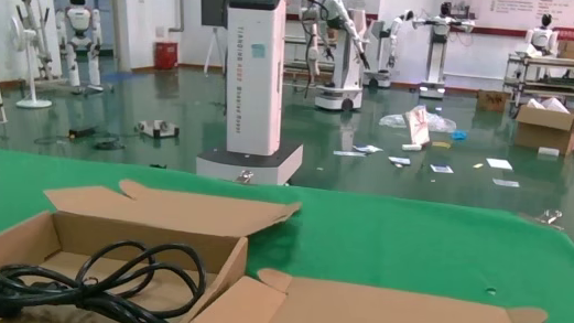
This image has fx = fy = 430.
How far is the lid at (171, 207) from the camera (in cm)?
56.7
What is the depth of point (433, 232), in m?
0.662
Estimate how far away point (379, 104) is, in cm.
623.1
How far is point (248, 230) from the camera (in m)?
0.516
